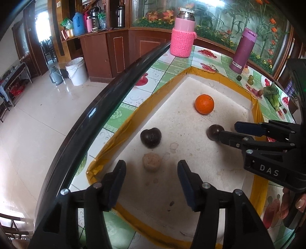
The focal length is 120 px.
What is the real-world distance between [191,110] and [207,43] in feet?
3.666

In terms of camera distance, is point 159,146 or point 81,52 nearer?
point 159,146

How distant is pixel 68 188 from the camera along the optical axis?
113mm

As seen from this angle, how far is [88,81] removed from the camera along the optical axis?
4.881 feet

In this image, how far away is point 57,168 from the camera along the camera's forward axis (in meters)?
0.120

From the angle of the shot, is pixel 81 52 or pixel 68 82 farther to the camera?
pixel 68 82

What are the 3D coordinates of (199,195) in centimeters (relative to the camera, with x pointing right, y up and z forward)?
(3.3, -4.3, 6.7)

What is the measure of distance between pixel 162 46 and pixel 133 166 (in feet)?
1.492

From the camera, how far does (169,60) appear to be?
1.032 feet

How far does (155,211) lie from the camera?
0.358ft

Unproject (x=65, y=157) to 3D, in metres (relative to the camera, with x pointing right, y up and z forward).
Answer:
(-0.120, -0.035, 0.131)

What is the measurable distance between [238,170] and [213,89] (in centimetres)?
19.2

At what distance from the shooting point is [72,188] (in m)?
0.115

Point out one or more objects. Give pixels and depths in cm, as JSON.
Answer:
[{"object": "tan fruit", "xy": [152, 162], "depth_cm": 12.9}]

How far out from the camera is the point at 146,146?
0.153 metres

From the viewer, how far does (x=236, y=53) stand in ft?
0.992

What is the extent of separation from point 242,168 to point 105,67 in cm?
155.3

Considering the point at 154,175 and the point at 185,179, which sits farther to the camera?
the point at 154,175
